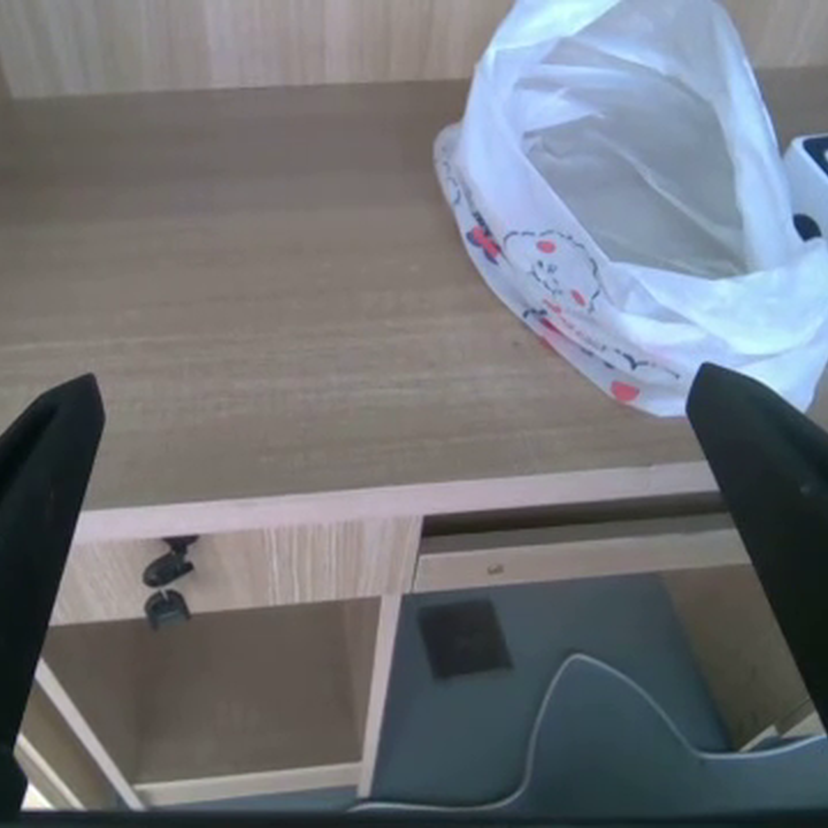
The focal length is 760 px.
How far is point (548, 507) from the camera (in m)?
0.505
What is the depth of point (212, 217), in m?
0.565
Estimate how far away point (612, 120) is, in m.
0.606
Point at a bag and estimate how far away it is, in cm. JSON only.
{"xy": [606, 159], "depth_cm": 60.8}
